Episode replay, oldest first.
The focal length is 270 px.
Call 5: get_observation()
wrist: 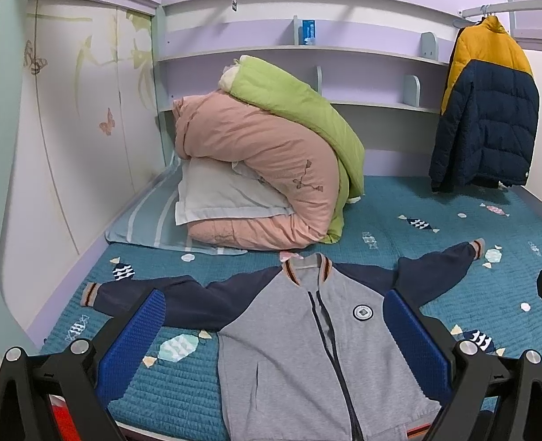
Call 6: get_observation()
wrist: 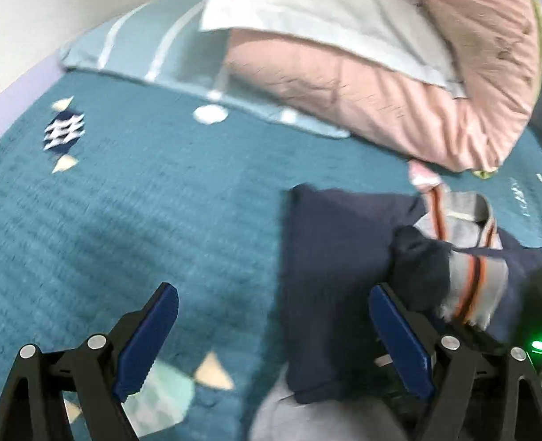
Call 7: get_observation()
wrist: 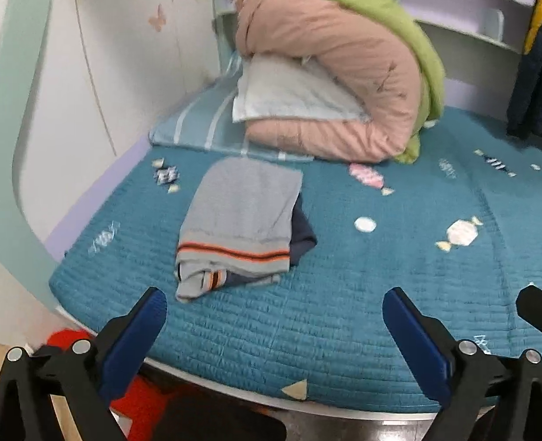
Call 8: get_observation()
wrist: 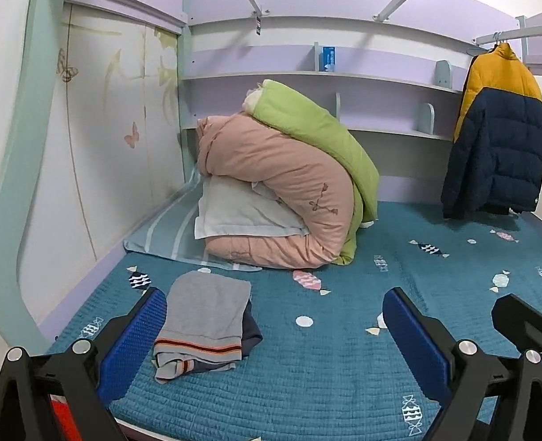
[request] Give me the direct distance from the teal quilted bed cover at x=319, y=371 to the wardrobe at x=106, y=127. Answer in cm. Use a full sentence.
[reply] Measured point to point, the teal quilted bed cover at x=319, y=371 and the wardrobe at x=106, y=127 are 90.2 cm apart.
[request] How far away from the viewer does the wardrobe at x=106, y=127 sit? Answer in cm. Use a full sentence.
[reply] From the lens, the wardrobe at x=106, y=127 is about 71.8 cm away.
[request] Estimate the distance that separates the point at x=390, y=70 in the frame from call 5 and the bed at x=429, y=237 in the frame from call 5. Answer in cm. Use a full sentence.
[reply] The actual distance between the point at x=390, y=70 in the frame from call 5 and the bed at x=429, y=237 in the frame from call 5 is close to 78.6 cm.
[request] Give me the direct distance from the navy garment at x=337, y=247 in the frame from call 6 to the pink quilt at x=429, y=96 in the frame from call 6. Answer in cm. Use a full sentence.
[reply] The actual distance between the navy garment at x=337, y=247 in the frame from call 6 and the pink quilt at x=429, y=96 in the frame from call 6 is close to 22.6 cm.
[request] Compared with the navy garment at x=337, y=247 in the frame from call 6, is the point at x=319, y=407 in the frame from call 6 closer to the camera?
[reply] yep
